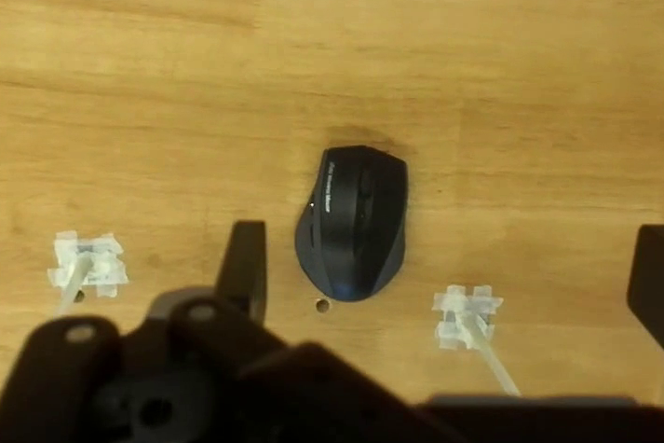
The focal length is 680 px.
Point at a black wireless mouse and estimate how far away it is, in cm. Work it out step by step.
Location: (348, 241)
Edge pixels: (347, 301), (355, 146)
Apparent size = √((355 − 347)² + (301 − 146)²) = 155 px
Actual size ≈ 10.0 cm
Depth = focal length × actual size / apparent size = 680 × 10.0 / 155 = 43.9 cm
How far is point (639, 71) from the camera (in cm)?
43.5
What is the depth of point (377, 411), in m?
0.085
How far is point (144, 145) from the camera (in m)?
0.421
